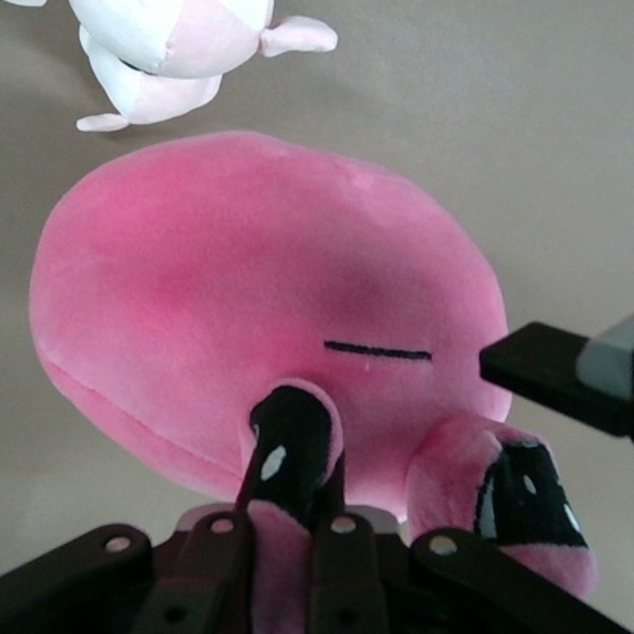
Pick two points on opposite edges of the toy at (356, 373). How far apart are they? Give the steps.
Real size ~ 12.5 cm
Endpoints: (134, 451), (504, 322)
Size in pixels = sqrt((504 - 134)**2 + (451 - 322)**2) = 392 px
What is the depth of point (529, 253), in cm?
58.7
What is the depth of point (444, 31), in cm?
47.7
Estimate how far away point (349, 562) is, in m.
0.10
